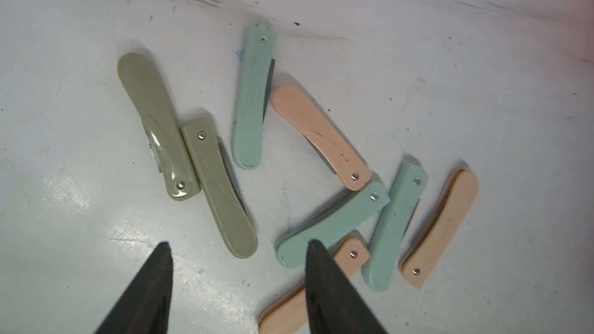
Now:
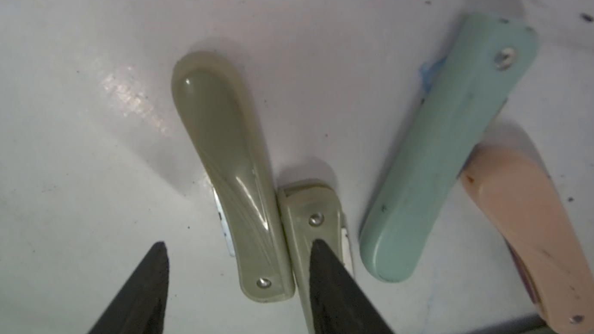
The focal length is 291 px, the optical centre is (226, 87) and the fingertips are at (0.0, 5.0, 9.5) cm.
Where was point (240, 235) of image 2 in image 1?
[161, 152]
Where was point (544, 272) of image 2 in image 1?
[324, 147]
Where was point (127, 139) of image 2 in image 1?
[94, 109]
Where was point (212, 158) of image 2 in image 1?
[142, 105]
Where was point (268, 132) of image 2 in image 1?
[171, 93]
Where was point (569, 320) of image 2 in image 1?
[352, 178]
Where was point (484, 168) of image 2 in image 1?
[274, 92]
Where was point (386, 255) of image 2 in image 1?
[242, 148]
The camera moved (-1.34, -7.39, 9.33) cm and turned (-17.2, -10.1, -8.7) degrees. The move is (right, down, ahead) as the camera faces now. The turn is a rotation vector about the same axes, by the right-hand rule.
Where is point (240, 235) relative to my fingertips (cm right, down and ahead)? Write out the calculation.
Match in image 1: (161, 152)
Lens distortion: small
Corrected for the turn = (161, 152) rotated by (17.2, 10.1, 8.7) degrees = (212, 57)
Parallax in y = 57 - 235 = -178 px
Pixels from centre = 57 - 87 = -30 px
Depth = (focal length * move down - pixels from centre * move ahead) / parallax = (291 * (-7.39) - (-30) * 9.33) / (-178) = (-2150.49 - (-279.9)) / (-178) = -1870.59 / (-178) = 10.5 cm
Right of the camera ~ 0.5 cm
Down from the camera ~ 5.0 cm
From the fingertips = (right, down, depth) - fingertips = (0.5, 5.0, 10.5) - (0.0, 5.0, 9.5) = (0.5, 0.0, 1.0) cm
Between the fingers? maybe
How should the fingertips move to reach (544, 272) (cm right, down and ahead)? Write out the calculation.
Match in image 1: (324, 147)
Lens distortion: small
Corrected for the turn = (324, 147) rotated by (17.2, 10.1, 8.7) degrees = (378, 79)
Parallax in y = 79 - 272 = -193 px
Pixels from centre = 79 - 87 = -8 px
Depth = (focal length * move down - pixels from centre * move ahead) / parallax = (291 * (-7.39) - (-8) * 9.33) / (-193) = (-2150.49 - (-74.64)) / (-193) = -2075.85 / (-193) = 10.8 cm
Right of the camera ~ 11.9 cm
Down from the camera ~ 6.5 cm
From the fingertips = (right, down, depth) - fingertips = (11.9, 6.5, 10.8) - (0.0, 5.0, 9.5) = (11.9, 1.5, 1.3) cm
Between the fingers? no
